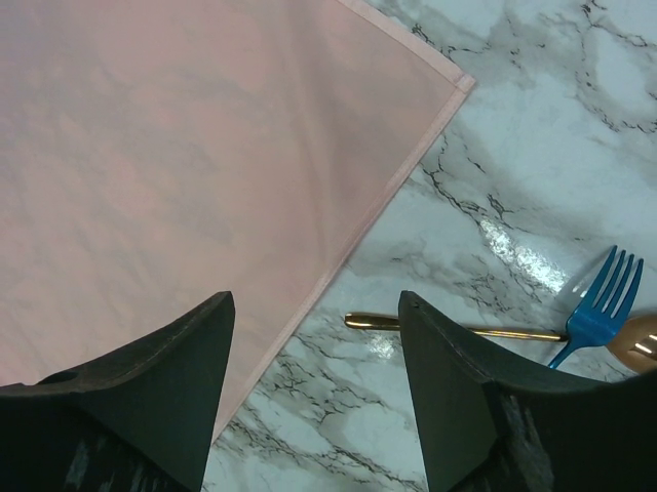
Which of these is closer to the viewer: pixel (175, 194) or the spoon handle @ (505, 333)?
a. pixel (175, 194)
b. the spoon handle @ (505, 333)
b
